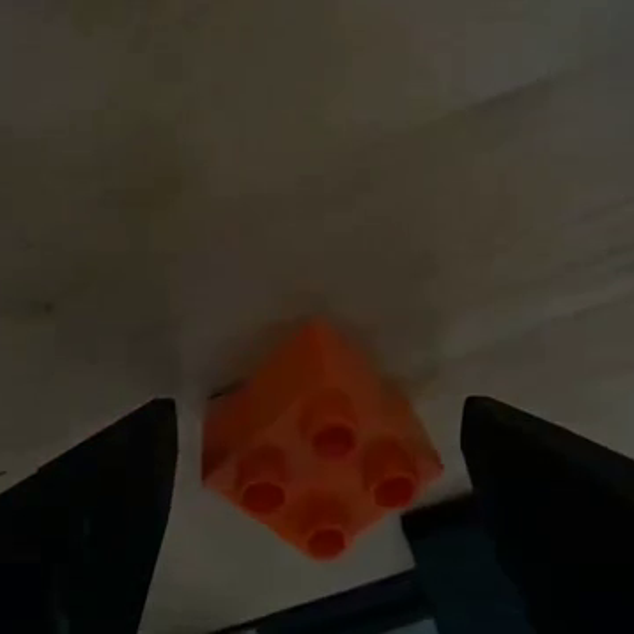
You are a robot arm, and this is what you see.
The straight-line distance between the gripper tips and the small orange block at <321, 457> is 0.6 inches.
